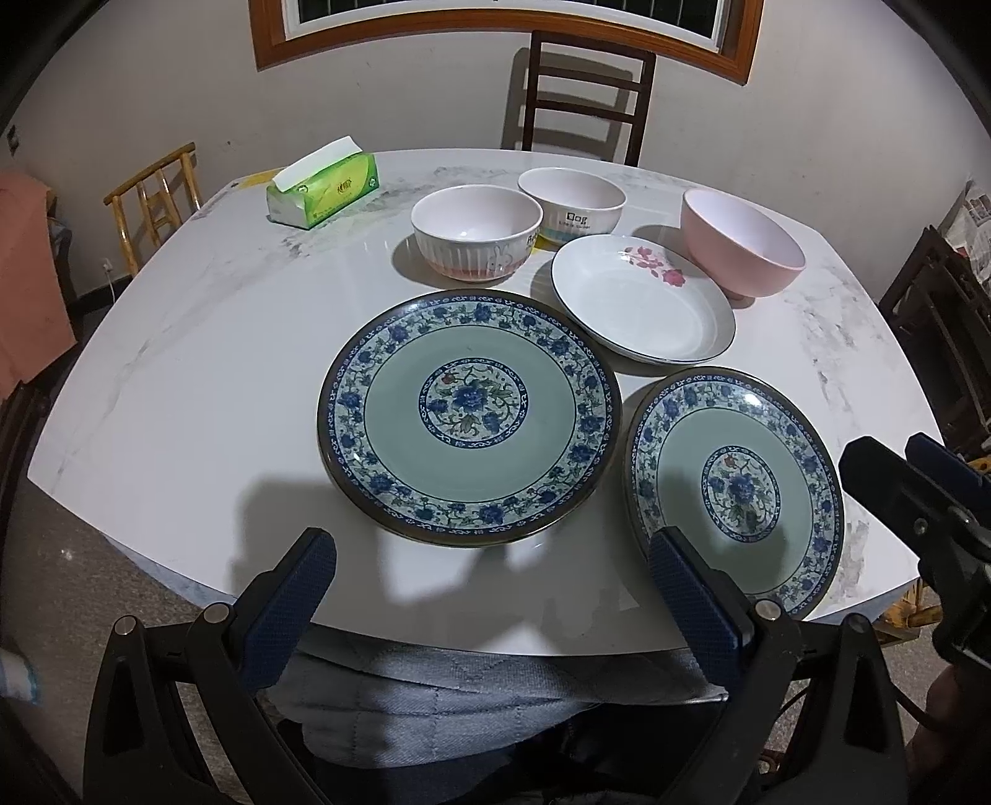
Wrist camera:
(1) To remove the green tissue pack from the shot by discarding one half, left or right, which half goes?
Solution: left
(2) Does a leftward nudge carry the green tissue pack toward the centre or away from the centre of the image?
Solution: away from the centre
